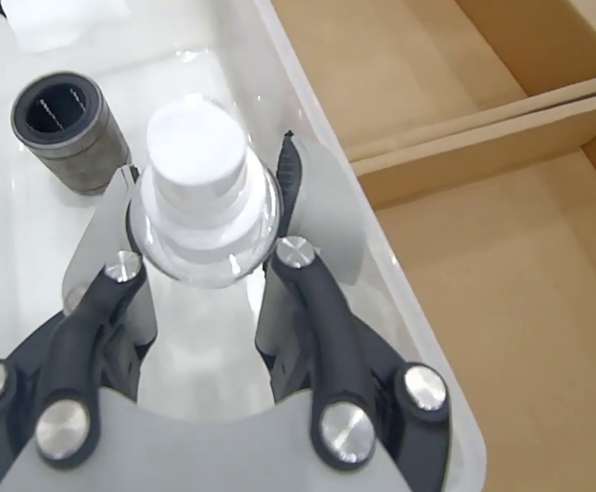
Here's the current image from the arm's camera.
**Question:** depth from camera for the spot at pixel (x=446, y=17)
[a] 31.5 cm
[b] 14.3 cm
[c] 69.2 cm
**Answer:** [a] 31.5 cm

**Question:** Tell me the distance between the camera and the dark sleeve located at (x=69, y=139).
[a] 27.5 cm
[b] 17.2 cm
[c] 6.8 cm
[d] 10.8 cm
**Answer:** [b] 17.2 cm

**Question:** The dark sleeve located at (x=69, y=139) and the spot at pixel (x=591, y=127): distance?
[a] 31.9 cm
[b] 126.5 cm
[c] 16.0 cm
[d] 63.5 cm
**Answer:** [a] 31.9 cm

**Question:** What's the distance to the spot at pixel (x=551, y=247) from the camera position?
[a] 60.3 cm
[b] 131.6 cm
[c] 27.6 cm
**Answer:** [c] 27.6 cm

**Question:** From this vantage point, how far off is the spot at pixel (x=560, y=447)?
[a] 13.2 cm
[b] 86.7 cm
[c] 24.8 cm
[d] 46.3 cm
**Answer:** [c] 24.8 cm

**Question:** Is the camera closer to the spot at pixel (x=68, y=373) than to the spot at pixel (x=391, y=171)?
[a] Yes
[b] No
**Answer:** [a] Yes

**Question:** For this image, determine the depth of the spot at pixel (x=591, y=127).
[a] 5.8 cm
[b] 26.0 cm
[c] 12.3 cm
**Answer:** [b] 26.0 cm

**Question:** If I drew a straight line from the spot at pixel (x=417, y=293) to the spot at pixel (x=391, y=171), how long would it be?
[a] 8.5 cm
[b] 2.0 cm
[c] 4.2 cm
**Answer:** [a] 8.5 cm

